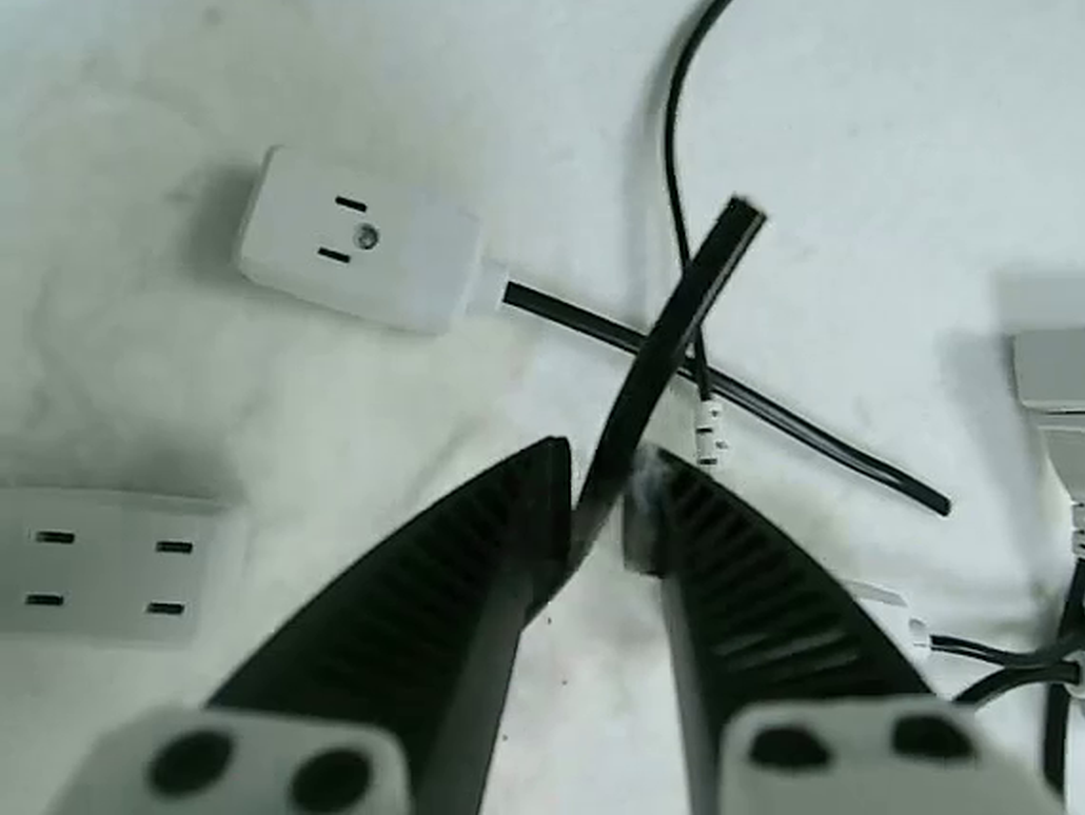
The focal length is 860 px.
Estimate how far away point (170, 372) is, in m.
0.201
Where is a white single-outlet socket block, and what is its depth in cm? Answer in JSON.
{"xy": [362, 246], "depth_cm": 19.5}
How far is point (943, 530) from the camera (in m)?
0.235
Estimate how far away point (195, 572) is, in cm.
18.7
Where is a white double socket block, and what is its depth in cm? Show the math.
Position in the image: (113, 560)
Edge pixels: (113, 647), (125, 491)
Span in the image = sqrt((125 - 113)^2 + (647 - 491)^2) = 156 px
Real span: about 3.2 cm
Depth = focal length * real span / span in the image = 860 * 3.2 / 156 = 17.6 cm
